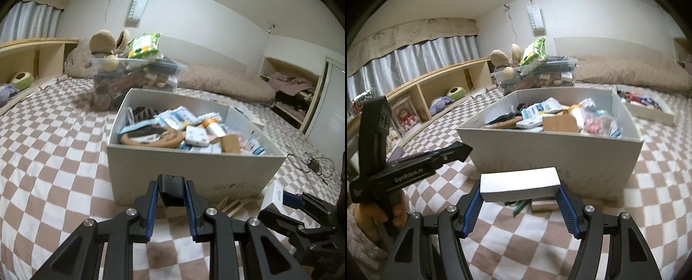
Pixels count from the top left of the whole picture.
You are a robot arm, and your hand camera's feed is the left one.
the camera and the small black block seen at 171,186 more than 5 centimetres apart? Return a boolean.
true
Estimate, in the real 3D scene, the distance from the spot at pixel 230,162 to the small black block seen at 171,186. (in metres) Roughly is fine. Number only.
0.10
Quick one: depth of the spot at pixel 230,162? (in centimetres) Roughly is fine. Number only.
17
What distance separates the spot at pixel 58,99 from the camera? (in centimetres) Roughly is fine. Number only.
44
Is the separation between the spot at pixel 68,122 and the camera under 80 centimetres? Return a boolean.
true
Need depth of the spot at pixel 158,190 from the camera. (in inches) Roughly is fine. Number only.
4
